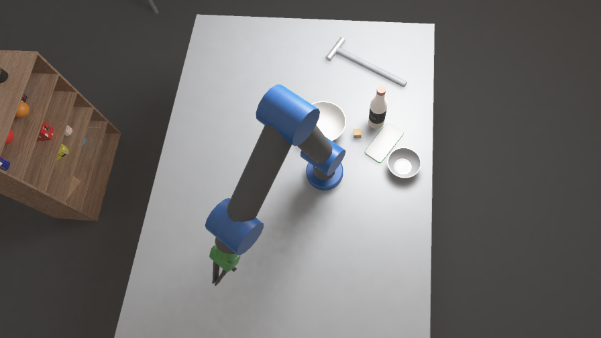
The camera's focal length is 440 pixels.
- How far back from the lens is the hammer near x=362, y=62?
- Approx. 175 cm.
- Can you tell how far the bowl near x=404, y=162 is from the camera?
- Approx. 160 cm.
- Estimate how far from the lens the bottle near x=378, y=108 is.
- Approx. 153 cm.
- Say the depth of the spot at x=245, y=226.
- Approx. 108 cm.
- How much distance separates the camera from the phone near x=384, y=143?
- Approx. 164 cm.
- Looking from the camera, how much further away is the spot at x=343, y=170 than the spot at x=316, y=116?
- Approx. 56 cm.
